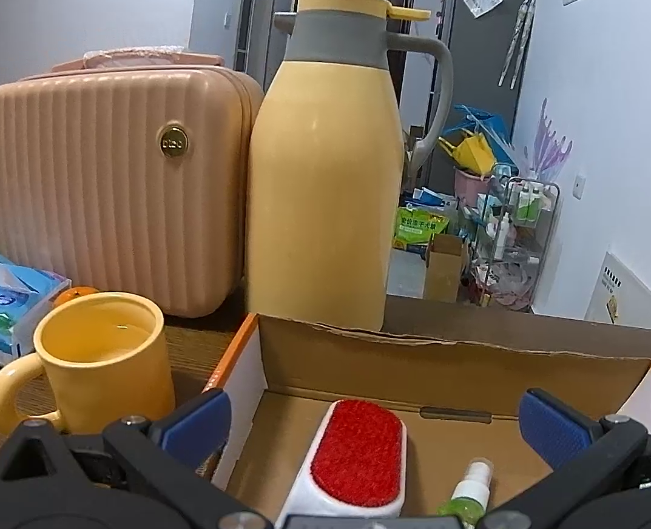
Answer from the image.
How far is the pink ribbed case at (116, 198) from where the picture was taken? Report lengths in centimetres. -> About 38cm
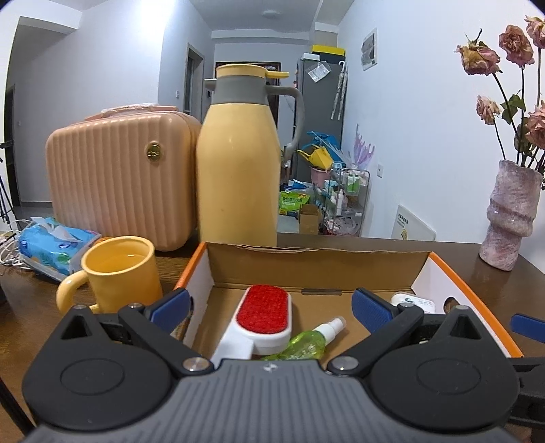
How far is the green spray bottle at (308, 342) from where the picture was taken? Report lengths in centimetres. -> About 22cm
